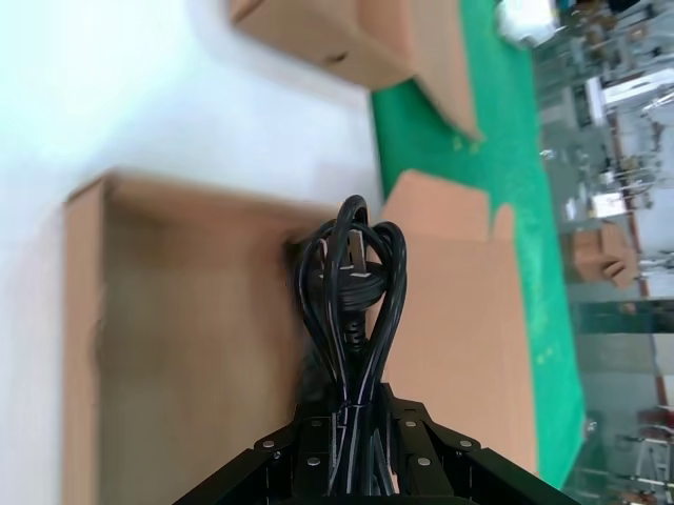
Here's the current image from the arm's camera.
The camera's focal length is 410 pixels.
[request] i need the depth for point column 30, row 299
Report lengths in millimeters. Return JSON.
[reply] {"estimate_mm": 182}
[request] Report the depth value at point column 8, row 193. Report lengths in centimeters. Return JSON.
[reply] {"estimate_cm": 18.1}
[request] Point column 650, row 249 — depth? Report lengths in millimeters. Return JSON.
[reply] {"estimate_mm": 5461}
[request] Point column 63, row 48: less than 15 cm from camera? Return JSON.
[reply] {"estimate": false}
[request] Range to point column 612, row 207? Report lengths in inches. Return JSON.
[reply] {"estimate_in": 170.4}
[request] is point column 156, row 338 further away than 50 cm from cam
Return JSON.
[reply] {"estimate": false}
